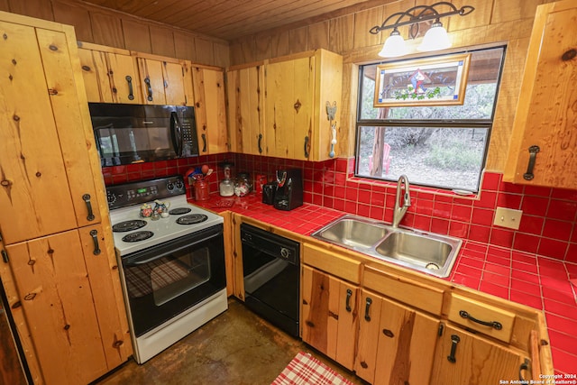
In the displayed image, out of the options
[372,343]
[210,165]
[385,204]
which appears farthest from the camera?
[210,165]

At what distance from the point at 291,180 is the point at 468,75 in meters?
1.31

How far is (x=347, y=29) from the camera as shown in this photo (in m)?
1.88

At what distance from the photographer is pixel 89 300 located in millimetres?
1546

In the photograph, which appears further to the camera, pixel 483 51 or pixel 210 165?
pixel 210 165

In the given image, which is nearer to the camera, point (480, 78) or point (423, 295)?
point (423, 295)

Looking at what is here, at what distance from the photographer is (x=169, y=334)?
1.90 m

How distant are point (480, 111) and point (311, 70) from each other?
1046mm

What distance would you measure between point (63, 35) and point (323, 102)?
1.40 meters

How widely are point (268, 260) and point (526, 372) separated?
4.73ft

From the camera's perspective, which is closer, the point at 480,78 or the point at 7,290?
the point at 7,290

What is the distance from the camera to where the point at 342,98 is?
1981 mm

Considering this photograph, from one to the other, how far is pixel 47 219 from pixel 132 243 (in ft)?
1.37

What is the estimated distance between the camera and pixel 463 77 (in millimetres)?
1547

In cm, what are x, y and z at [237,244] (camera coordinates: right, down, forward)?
(-41, 42, 218)

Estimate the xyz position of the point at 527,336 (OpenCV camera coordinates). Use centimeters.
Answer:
(96, 58, 108)

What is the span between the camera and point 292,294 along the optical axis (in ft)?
6.21

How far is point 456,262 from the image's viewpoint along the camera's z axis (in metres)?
1.42

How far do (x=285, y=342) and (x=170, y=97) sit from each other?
1986mm

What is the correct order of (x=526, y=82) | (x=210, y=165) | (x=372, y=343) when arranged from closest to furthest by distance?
(x=526, y=82), (x=372, y=343), (x=210, y=165)

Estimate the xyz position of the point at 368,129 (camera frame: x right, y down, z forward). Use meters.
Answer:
(0.61, -0.48, 2.05)

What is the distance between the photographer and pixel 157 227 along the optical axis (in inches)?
73.9

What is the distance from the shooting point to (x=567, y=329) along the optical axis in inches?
38.7
